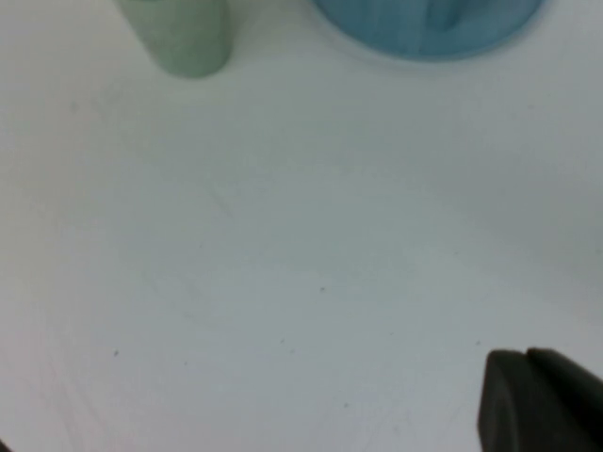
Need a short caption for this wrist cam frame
Mostly bare white tabletop

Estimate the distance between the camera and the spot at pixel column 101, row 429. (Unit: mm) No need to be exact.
324mm

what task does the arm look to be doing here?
Unclear, nothing is being handled

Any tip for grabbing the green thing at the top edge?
Move the camera to see all of it first, then grip it gently by its sides.

